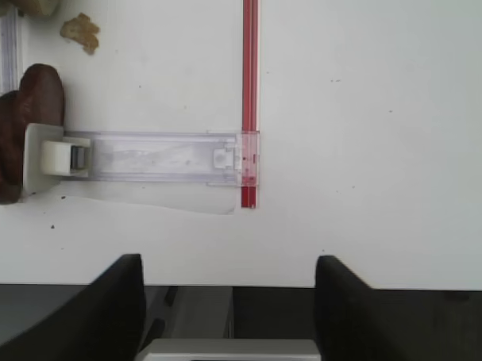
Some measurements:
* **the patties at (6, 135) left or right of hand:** left
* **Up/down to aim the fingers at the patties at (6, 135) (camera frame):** up
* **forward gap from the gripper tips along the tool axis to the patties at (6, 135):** 11.2 centimeters
